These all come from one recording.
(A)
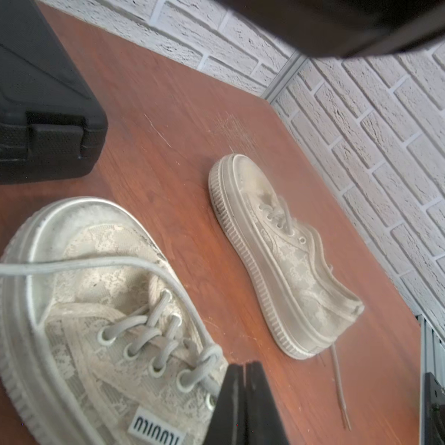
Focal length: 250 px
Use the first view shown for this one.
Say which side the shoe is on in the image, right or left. Right.
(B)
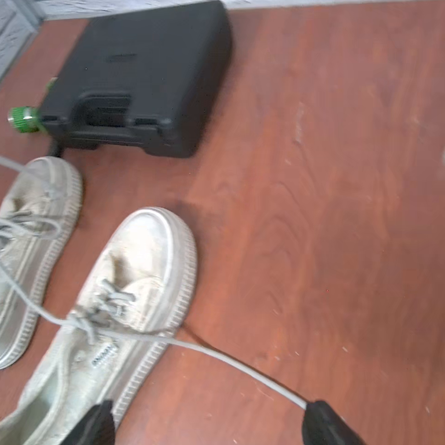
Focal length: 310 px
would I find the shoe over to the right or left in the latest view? Left.
